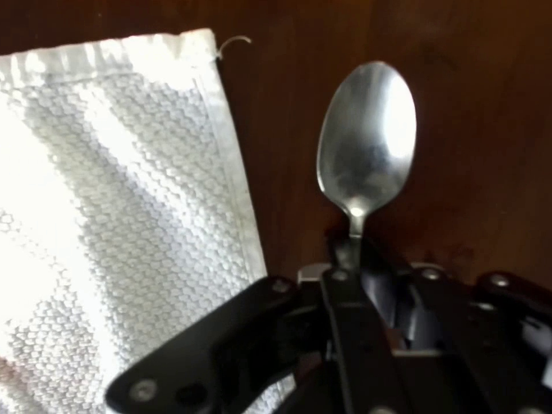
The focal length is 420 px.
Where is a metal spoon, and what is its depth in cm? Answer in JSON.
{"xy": [367, 133], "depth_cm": 15.3}
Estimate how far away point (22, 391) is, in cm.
20.9
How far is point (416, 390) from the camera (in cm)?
8.5
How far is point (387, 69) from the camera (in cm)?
14.8
